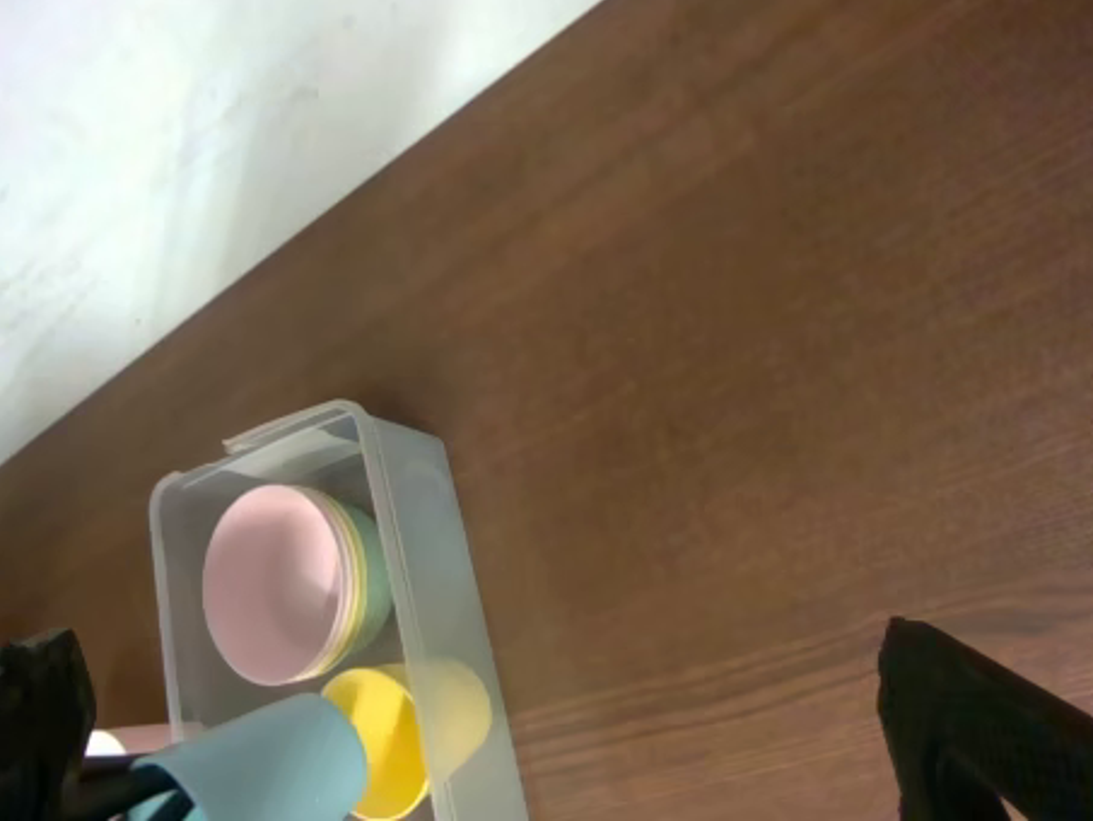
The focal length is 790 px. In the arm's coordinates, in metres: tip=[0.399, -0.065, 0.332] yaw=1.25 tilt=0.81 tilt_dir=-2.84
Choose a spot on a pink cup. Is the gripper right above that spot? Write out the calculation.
Pink cup: pixel (276, 592)
Spot straight below the gripper: (835, 578)
Error right in the image ≈ -0.320 m
Error up in the image ≈ -0.017 m
Image right, in the arm's axes = (cos(yaw), sin(yaw)) = (cos(1.25), sin(1.25)) = (0.315, 0.949)
Image up, in the arm's axes = (-sin(yaw), cos(yaw)) = (-0.949, 0.315)
Move = error right × image right + error up × image up = -0.320 × (0.315, 0.949) + (-0.017) × (-0.949, 0.315) = (-0.085, -0.309) m
Target = tip + move = (0.399, -0.065) + (-0.085, -0.309) = (0.314, -0.374) m
Length of the move = √((-0.085)² + (-0.309)²) = 0.320 m
Lined up (within 0.02 m)? 0.320 ≥ 0.02, so no
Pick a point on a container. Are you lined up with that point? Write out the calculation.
Container: pixel (336, 450)
Spot straight below the gripper: (835, 578)
Error right in the image ≈ -0.280 m
Error up in the image ≈ 0.072 m
Image right, in the arm's axes = (cos(yaw), sin(yaw)) = (cos(1.25), sin(1.25)) = (0.315, 0.949)
Image up, in the arm's axes = (-sin(yaw), cos(yaw)) = (-0.949, 0.315)
Move = error right × image right + error up × image up = -0.280 × (0.315, 0.949) + 0.072 × (-0.949, 0.315) = (-0.157, -0.243) m
Target = tip + move = (0.399, -0.065) + (-0.157, -0.243) = (0.242, -0.308) m
Length of the move = √((-0.157)² + (-0.243)²) = 0.289 m
Lined up (within 0.02 m)? 0.289 ≥ 0.02, so no
